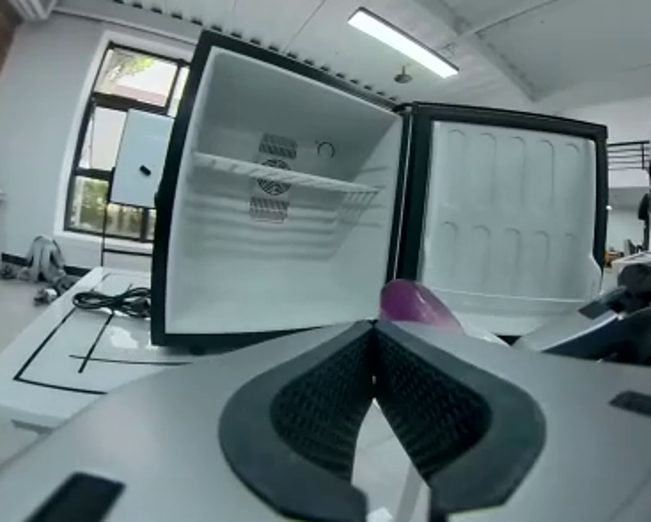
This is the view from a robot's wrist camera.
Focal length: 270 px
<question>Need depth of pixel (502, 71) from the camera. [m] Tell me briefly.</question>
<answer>Pixel (502, 71) has a depth from the camera of 1.95 m.</answer>
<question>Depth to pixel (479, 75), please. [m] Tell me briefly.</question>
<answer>Measured from the camera, pixel (479, 75) is 2.28 m away.</answer>
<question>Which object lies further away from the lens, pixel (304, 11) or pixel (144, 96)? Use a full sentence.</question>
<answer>Between pixel (304, 11) and pixel (144, 96), the one lying at greater depth is pixel (144, 96).</answer>
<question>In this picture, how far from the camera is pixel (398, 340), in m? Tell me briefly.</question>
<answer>By my estimate, pixel (398, 340) is 0.10 m from the camera.</answer>
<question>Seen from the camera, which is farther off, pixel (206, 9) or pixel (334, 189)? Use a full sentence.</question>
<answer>From the camera's viewpoint, the farther of pixel (206, 9) and pixel (334, 189) is pixel (206, 9).</answer>
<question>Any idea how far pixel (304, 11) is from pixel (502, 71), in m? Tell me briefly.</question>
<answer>The distance from pixel (304, 11) to pixel (502, 71) is 2.20 m.</answer>
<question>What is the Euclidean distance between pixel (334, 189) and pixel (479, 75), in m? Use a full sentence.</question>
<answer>The direct distance between pixel (334, 189) and pixel (479, 75) works out to 3.09 m.</answer>
